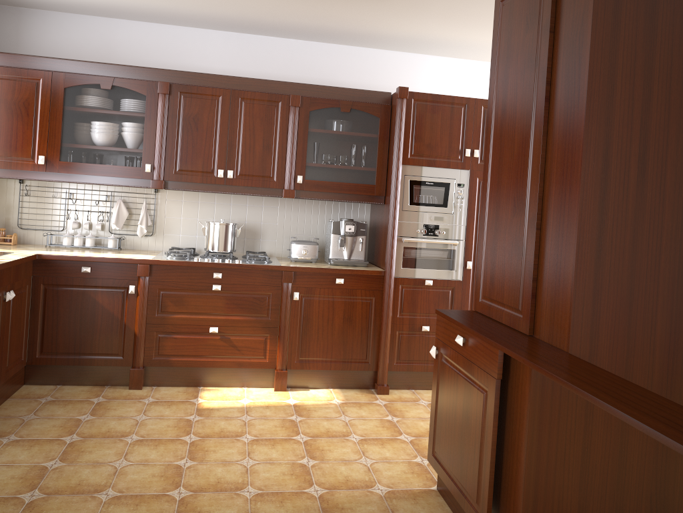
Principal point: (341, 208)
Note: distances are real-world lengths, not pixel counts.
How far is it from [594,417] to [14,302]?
3006 mm

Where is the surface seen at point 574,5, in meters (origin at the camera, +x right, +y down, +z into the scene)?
(0.80, -0.70, 2.01)

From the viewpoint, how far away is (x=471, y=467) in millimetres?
2135

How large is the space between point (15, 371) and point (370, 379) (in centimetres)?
217

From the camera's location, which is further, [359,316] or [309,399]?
[359,316]

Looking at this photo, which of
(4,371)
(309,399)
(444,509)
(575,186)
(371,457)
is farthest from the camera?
(309,399)

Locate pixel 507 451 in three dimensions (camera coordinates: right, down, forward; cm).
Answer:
(57, 82, 201)

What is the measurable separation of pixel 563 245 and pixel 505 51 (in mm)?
931

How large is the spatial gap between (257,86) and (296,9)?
56 cm

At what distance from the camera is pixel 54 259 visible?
3563 millimetres

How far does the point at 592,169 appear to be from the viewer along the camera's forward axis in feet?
6.28

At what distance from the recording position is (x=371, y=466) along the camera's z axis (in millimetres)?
2798

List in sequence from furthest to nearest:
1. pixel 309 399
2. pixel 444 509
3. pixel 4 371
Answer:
pixel 309 399, pixel 4 371, pixel 444 509

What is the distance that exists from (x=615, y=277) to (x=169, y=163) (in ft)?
9.22

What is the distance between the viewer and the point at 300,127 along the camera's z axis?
3.97 metres

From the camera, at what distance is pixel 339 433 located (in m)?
3.18

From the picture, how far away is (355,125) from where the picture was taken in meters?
4.04

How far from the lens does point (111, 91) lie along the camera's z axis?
376 centimetres

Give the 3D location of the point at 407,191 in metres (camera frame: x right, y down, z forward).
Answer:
(0.45, -0.12, 4.00)

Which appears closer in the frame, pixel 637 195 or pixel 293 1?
pixel 637 195

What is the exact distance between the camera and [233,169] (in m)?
3.90

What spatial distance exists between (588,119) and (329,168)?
228cm

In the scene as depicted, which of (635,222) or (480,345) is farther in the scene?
(480,345)
